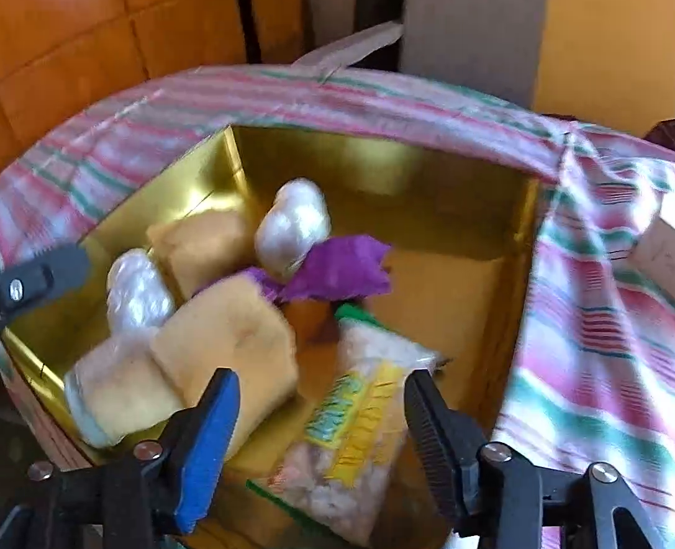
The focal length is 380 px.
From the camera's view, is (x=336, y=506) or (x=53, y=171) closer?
(x=336, y=506)

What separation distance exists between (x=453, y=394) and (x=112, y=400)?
17.2 cm

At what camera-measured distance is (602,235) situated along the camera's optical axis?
0.854 feet

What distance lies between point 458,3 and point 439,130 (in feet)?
2.213

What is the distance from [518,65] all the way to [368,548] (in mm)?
975

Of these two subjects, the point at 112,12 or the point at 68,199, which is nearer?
the point at 68,199

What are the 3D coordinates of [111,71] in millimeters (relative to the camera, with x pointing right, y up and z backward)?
(-542, 497, -710)

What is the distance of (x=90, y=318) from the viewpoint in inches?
9.61

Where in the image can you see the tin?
(522, 277)

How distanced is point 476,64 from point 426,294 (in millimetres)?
844

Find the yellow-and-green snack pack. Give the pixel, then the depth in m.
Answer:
(354, 438), 0.146 m

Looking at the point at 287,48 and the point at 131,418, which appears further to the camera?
the point at 287,48

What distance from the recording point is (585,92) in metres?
0.684

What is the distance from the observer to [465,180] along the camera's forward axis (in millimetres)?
264

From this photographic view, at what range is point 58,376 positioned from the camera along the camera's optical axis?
0.700ft

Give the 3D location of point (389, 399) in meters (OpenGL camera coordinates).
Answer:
(0.022, -0.053, -0.155)

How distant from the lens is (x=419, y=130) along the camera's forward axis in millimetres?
377

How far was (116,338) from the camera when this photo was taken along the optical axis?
18.1 cm

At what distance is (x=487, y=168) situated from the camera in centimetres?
24.8
